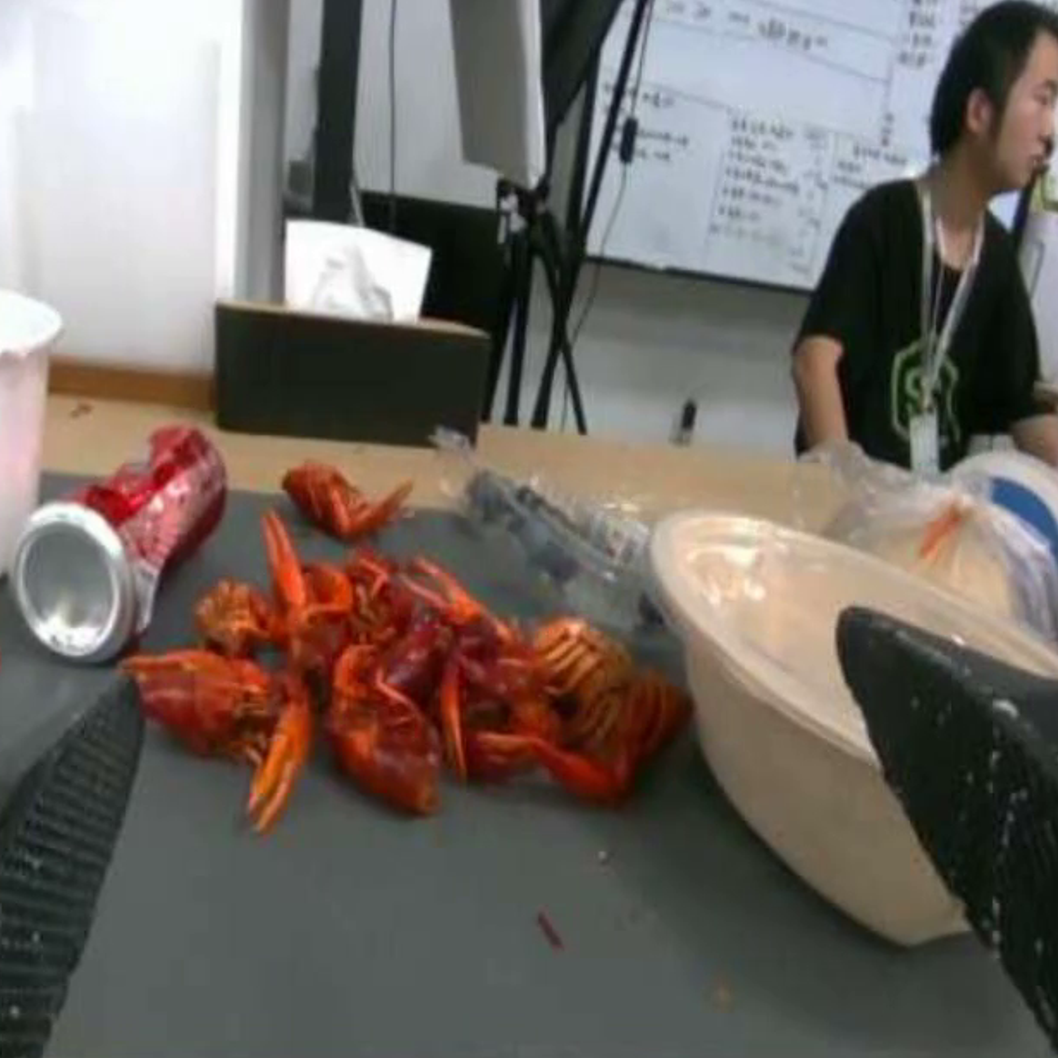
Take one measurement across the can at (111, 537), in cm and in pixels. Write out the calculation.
True span ≈ 12.5 cm
Endpoints: (42, 640), (187, 427)
Span in the image = √((187 - 42)² + (640 - 427)²) = 258 px
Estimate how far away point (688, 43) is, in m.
2.364
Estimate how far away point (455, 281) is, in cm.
256.3
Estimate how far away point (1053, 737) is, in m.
0.086
